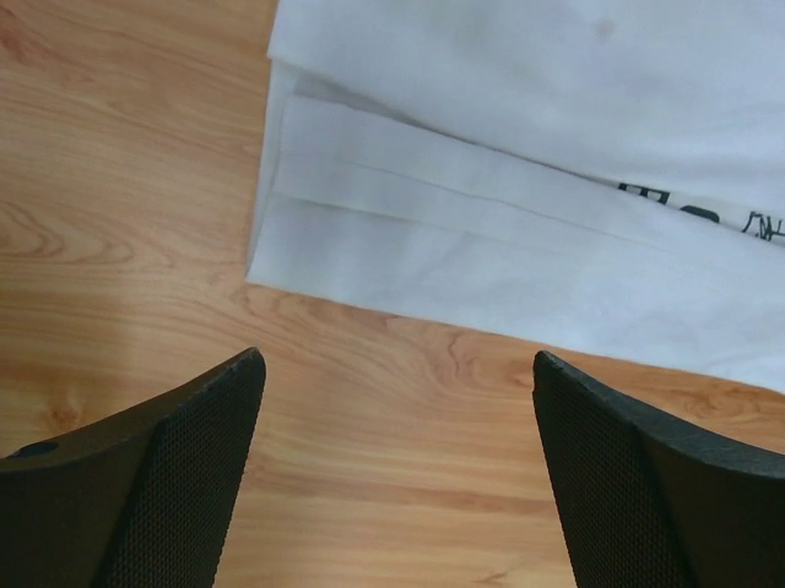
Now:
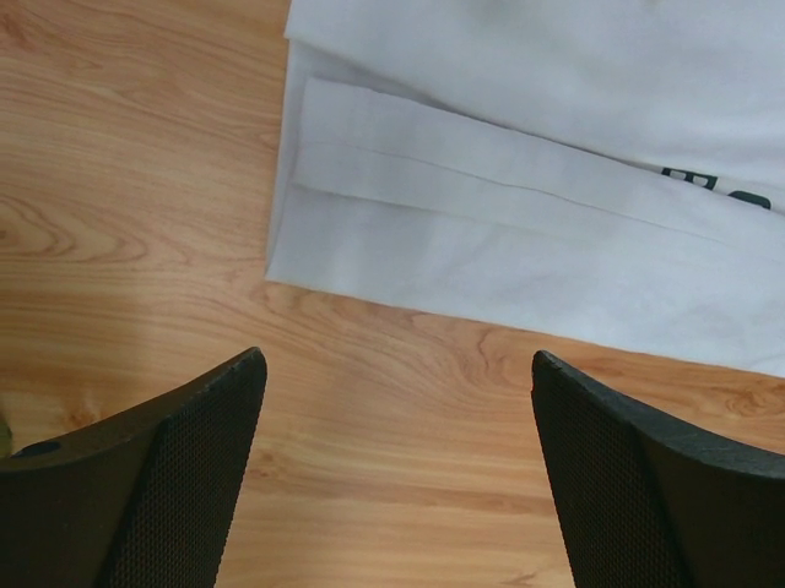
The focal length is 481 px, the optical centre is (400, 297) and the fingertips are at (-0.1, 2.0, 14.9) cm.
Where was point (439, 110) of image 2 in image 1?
[412, 127]
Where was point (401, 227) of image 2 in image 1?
[377, 234]
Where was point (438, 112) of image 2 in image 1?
[411, 128]
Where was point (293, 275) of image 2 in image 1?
[275, 278]
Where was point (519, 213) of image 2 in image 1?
[486, 223]
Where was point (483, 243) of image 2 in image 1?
[453, 250]
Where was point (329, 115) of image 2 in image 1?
[308, 130]
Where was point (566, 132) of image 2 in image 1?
[531, 149]
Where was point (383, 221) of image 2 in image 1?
[360, 228]
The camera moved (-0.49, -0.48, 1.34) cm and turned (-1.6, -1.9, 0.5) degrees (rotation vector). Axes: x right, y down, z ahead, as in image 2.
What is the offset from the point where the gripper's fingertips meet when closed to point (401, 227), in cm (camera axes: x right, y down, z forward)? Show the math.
In image 1: (377, 234)
Lens distortion: small
Corrected for the turn = (377, 234) rotated by (1.6, 1.9, -0.5) degrees = (392, 220)
Parallax in x = 392 - 401 = -9 px, too small to triangulate
Depth by eye ≈ 21.5 cm
Right of the camera = (x - centre x) · depth / focal length = (401 - 400) · 21.5 / 481 = 0.0 cm
Down from the camera = (y - centre y) · depth / focal length = (227 - 297) · 21.5 / 481 = -3.1 cm
Offset = (right, down, depth) - fingertips = (0.0, -3.1, 21.5) - (-0.1, 2.0, 14.9) = (0.1, -5.1, 6.6) cm
Between the fingers? no
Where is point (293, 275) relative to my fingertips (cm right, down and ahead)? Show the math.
In image 1: (275, 278)
Lens distortion: small
Corrected for the turn = (275, 278) rotated by (1.6, 1.9, -0.5) degrees = (292, 266)
Parallax in y = 266 - 275 = -9 px, too small to triangulate
Depth by eye ≈ 20.8 cm
Right of the camera = (x - centre x) · depth / focal length = (293 - 400) · 20.8 / 481 = -4.6 cm
Down from the camera = (y - centre y) · depth / focal length = (275 - 297) · 20.8 / 481 = -1.0 cm
Offset = (right, down, depth) - fingertips = (-4.6, -1.0, 20.8) - (-0.1, 2.0, 14.9) = (-4.5, -3.0, 5.9) cm
Between the fingers? no
